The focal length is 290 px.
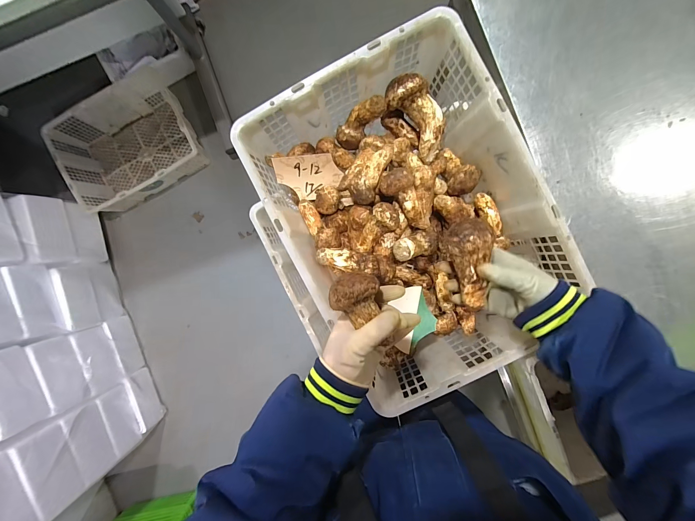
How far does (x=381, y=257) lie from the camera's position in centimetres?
48.8

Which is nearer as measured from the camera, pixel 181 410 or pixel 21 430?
pixel 21 430

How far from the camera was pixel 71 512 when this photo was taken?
1.108m

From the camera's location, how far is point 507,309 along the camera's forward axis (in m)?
0.390

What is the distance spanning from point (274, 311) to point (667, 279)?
1164mm

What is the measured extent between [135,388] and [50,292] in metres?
0.470

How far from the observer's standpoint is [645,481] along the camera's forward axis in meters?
0.264

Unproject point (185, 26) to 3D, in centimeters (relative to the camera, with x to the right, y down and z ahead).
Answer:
(-56.7, -82.1, 103.1)

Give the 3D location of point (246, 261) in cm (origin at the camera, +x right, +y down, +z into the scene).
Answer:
(-43.0, 0.3, 125.7)

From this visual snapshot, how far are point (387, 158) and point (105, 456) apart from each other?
131.0cm

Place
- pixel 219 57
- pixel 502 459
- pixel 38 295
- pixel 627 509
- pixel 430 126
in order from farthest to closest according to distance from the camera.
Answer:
pixel 219 57
pixel 38 295
pixel 430 126
pixel 502 459
pixel 627 509

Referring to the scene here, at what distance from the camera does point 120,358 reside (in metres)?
1.160

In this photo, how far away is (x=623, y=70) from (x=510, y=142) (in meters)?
0.208

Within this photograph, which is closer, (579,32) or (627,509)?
(627,509)

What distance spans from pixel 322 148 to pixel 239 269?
2.853ft

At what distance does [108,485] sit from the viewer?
1231 millimetres

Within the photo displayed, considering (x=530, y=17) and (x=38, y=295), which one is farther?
(x=38, y=295)

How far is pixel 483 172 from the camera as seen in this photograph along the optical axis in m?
0.493

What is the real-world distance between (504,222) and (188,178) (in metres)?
1.176

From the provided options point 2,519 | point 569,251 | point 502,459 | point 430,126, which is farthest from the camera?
point 2,519

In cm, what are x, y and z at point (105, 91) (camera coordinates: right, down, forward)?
(-88.2, -61.5, 106.8)

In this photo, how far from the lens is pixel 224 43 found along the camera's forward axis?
121.1 cm

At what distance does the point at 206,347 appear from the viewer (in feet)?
4.169
